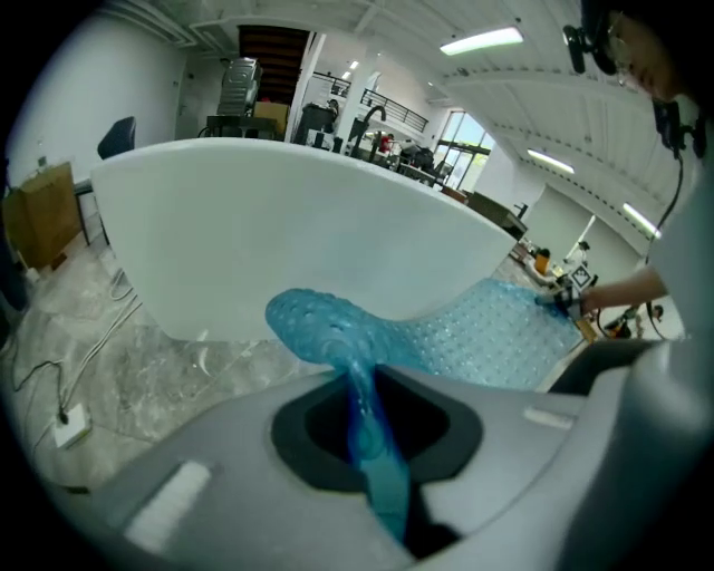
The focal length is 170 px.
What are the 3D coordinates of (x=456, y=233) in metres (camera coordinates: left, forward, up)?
(-0.336, 0.556, 0.186)

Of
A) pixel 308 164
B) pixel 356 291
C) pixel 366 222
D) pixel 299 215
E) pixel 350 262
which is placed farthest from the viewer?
pixel 356 291

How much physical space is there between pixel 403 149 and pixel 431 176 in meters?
1.733

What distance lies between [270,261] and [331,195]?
0.238 metres

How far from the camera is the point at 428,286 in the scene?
73.4 cm

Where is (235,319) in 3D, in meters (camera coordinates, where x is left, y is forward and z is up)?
(0.466, 0.519, -0.127)

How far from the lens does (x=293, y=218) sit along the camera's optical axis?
360mm

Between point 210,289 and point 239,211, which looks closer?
point 239,211

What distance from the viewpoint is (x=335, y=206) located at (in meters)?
0.373

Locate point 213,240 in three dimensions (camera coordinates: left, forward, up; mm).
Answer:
(369, 325, 109)

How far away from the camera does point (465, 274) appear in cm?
78.5

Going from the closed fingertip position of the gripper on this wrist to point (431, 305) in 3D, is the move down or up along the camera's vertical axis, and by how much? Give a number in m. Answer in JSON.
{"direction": "down", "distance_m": 0.055}

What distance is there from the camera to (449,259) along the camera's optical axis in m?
0.650

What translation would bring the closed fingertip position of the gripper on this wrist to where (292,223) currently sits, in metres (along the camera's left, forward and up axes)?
(0.178, 0.259, 0.199)

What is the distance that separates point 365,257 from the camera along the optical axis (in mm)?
511

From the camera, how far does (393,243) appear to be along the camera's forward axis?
0.506 metres

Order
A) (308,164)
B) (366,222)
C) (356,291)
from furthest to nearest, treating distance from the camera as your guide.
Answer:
(356,291), (366,222), (308,164)

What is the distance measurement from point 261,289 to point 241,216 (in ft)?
0.767

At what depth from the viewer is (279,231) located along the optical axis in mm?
372

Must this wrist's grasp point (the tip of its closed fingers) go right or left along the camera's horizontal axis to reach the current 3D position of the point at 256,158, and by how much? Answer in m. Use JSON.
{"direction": "left", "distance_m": 0.216}

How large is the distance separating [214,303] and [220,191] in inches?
14.72

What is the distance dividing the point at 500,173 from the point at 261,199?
8.755m

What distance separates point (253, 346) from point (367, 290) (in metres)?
0.539

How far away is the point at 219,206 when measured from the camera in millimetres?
280

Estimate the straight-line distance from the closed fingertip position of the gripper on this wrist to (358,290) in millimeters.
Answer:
497

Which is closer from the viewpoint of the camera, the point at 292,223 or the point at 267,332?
the point at 292,223

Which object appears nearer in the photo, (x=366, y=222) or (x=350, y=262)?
(x=366, y=222)
